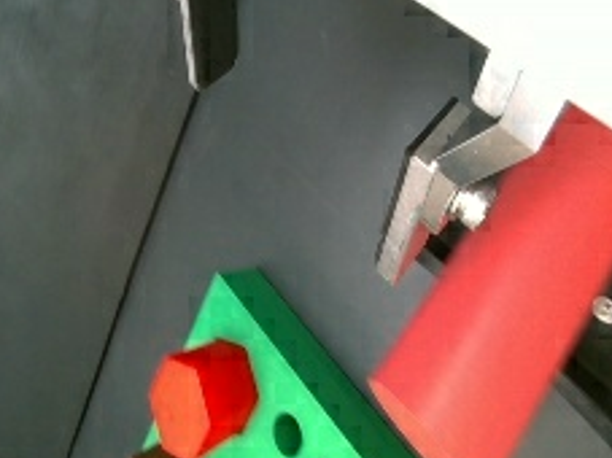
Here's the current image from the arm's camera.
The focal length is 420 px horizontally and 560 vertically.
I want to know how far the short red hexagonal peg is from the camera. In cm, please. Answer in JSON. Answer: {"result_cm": 24.9}
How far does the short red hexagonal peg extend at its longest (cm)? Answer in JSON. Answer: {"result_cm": 6.6}
